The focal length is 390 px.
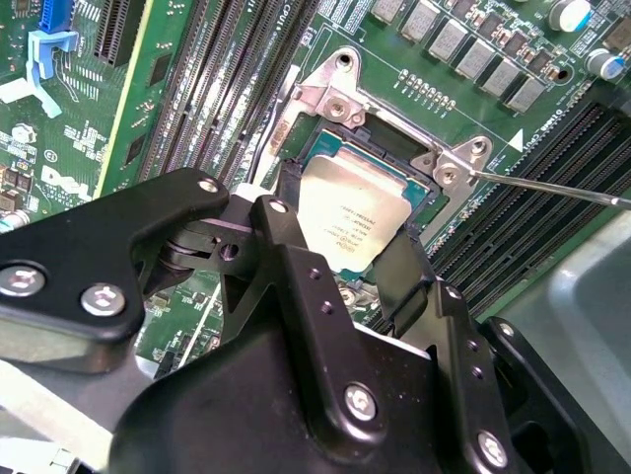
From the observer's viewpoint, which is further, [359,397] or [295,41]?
[295,41]

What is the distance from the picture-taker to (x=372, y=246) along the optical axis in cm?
15.4

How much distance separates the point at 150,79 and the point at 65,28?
0.124 ft

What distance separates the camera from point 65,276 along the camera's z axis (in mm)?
62

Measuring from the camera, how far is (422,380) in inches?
3.35

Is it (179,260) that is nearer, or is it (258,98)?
(179,260)

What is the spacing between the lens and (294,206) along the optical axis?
11.7 centimetres

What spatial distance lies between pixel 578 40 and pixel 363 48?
0.213 feet

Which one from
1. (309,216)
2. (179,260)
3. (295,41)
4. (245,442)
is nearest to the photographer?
(245,442)

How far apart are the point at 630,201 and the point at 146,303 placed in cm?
19.4

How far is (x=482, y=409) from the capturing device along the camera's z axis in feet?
0.254

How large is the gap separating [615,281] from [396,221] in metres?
0.084

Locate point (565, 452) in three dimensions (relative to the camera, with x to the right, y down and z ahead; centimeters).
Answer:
(5.7, 5.0, 8.8)

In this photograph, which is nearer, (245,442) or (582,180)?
(245,442)

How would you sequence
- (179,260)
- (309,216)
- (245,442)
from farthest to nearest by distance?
1. (309,216)
2. (179,260)
3. (245,442)

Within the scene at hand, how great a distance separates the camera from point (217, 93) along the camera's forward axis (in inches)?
5.21

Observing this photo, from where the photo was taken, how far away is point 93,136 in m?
0.147

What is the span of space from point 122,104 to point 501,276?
0.509 ft

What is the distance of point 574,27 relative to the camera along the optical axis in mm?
109

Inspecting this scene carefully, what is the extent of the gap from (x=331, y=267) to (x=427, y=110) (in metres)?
0.070

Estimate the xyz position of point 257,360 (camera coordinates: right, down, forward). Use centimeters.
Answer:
(-1.0, 2.2, 6.8)

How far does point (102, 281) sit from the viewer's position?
0.211ft

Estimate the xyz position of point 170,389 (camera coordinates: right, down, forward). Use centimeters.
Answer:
(-2.1, 2.3, 5.7)
